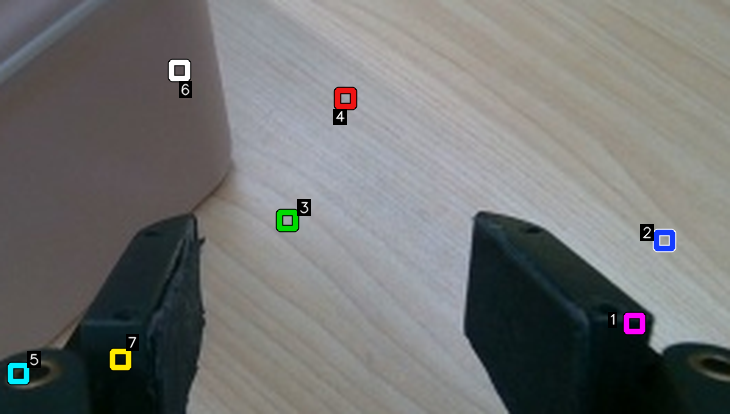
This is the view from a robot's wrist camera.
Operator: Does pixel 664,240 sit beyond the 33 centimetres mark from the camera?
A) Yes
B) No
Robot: B
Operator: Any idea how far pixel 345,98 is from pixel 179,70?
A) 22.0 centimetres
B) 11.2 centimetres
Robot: B
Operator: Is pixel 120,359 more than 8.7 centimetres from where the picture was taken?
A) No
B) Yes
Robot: A
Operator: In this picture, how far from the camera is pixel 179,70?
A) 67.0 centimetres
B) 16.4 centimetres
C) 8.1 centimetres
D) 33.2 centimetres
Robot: B
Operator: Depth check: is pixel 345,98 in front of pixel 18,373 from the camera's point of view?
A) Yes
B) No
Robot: B
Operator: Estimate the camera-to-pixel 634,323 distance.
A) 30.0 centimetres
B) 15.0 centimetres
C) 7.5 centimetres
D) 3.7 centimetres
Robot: C
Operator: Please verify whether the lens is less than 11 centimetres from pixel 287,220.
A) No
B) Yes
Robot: A
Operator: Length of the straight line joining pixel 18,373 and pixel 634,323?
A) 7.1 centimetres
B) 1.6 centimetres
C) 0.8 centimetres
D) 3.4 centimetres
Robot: A
